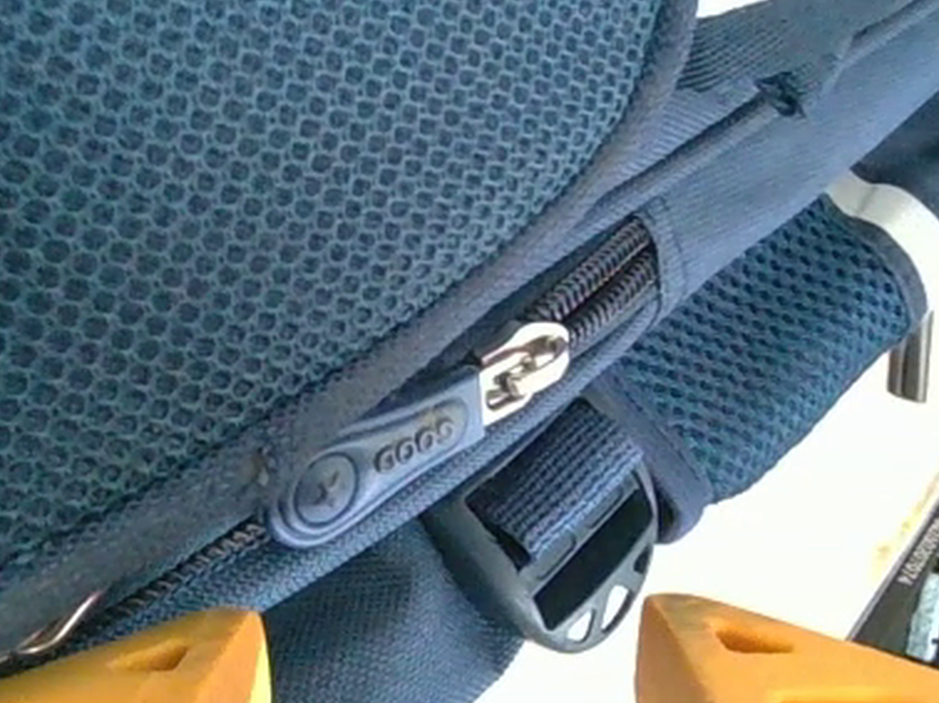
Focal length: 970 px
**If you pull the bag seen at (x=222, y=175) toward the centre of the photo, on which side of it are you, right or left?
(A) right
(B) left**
A

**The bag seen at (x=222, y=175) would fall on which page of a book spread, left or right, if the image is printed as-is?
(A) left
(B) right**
A

